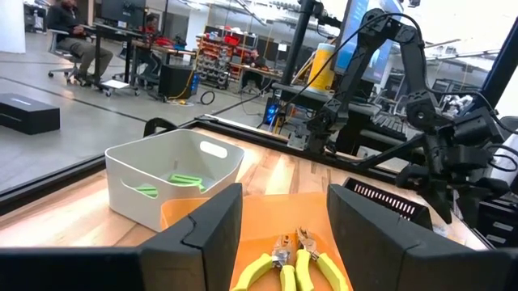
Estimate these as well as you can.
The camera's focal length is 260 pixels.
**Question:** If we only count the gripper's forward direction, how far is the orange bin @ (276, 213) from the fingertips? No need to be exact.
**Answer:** about 24 centimetres

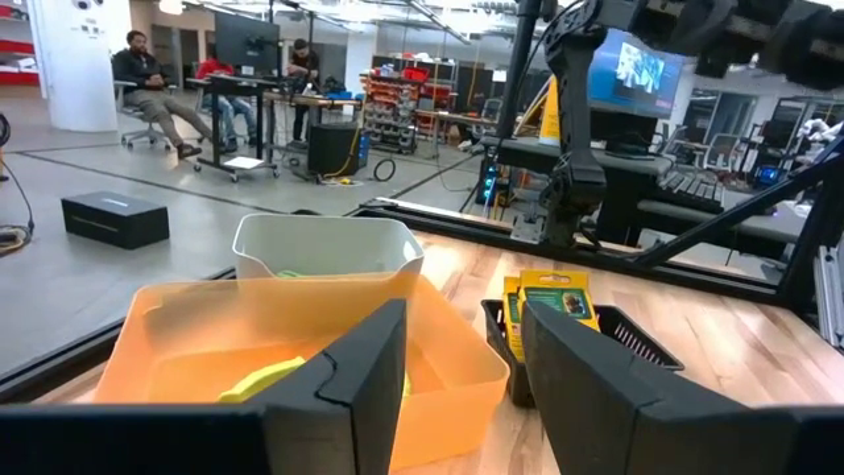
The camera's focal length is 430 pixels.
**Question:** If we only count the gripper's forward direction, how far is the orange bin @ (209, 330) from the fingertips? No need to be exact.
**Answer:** about 23 centimetres

